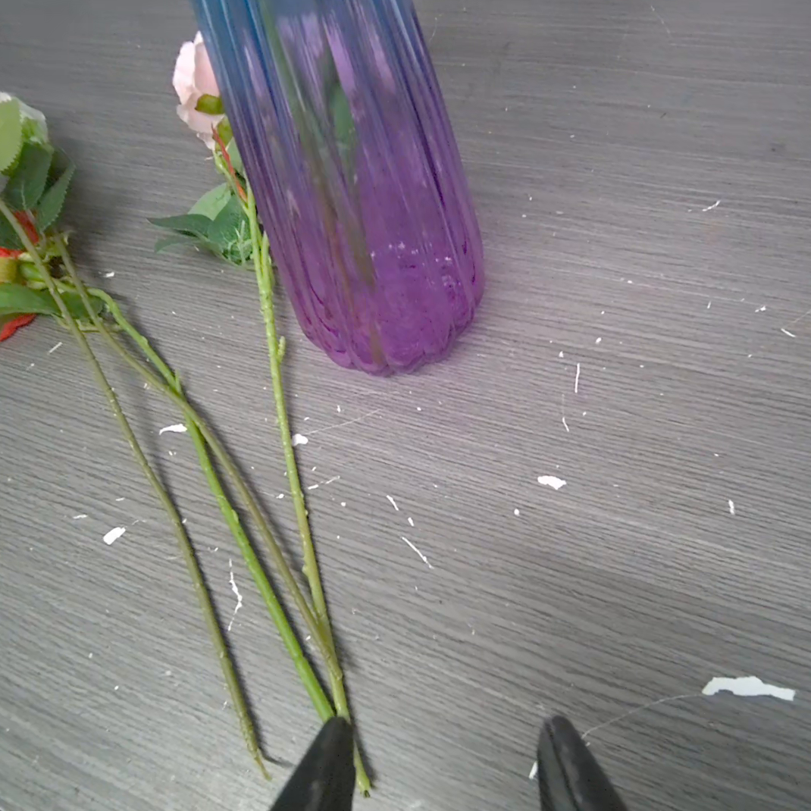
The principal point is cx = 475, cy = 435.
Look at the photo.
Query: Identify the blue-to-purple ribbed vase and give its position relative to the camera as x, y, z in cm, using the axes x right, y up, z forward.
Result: (-4.2, 12.0, 16.8)
